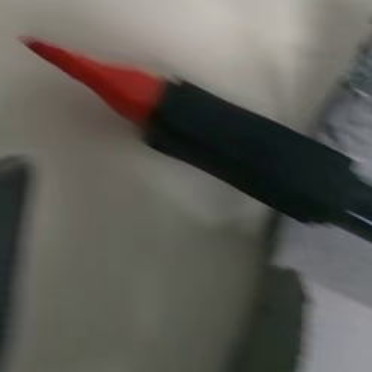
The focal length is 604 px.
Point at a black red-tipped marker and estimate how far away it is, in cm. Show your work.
Location: (240, 154)
Endpoints: (203, 171), (234, 104)
Apparent span = sqrt((234 - 203)^2 + (171 - 104)^2) = 74 px
Actual span: about 1.5 cm
Depth = focal length * actual span / apparent span = 604 * 1.5 / 74 = 12.2 cm
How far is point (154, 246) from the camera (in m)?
0.119
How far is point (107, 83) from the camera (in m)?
0.120
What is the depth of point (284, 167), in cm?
12.1
